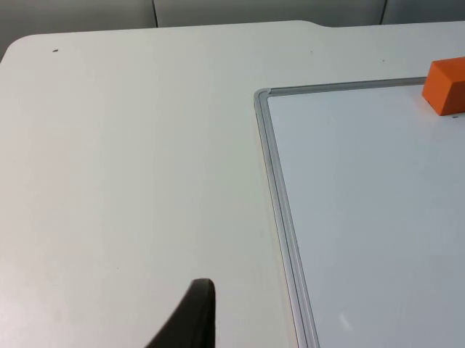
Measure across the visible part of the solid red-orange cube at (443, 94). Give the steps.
Physical size: about 6.7 cm
Endpoints: (443, 59), (443, 114)
Apparent size = 114 - 59 = 55 px
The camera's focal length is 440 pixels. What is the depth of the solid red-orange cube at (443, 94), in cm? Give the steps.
Depth = focal length * physical size / apparent size = 440 * 6.7 / 55 = 53.6 cm
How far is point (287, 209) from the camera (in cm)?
47.4
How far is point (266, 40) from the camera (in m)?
0.705
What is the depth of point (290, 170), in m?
0.511
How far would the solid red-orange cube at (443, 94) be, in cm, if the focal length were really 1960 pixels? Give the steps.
Depth = focal length * physical size / apparent size = 1960 * 6.7 / 55 = 238.8 cm
